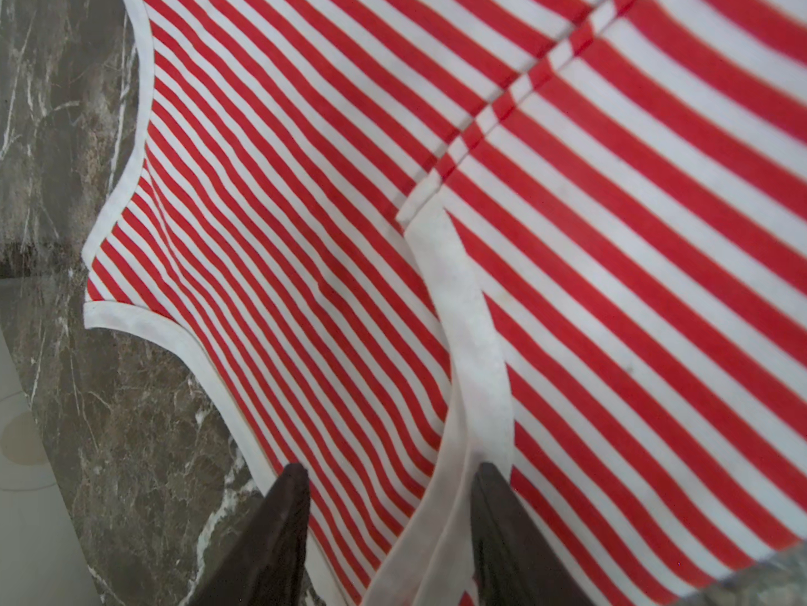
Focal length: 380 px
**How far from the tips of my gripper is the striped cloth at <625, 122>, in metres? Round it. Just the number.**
0.10

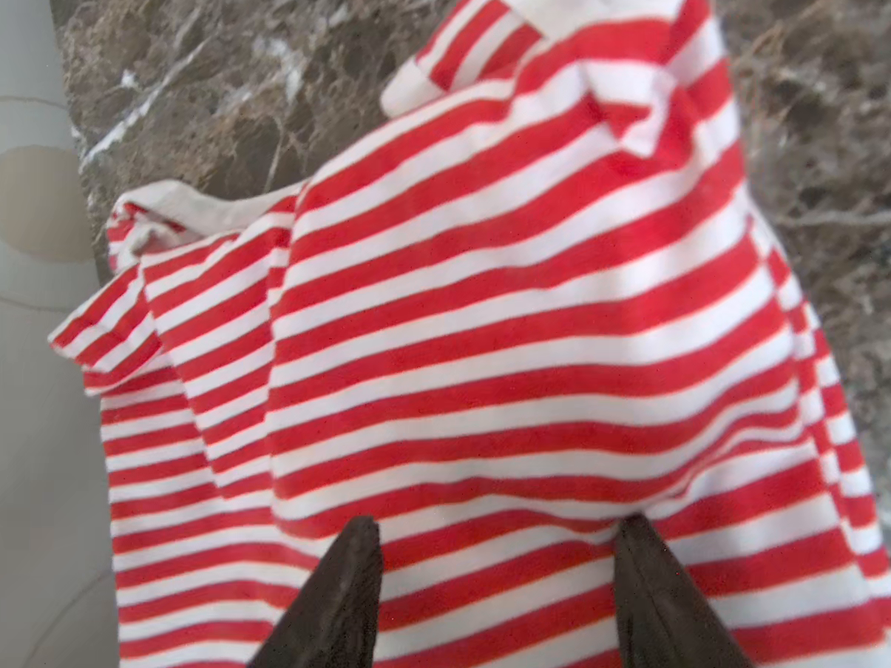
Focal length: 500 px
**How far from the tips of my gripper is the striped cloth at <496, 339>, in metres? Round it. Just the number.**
0.04

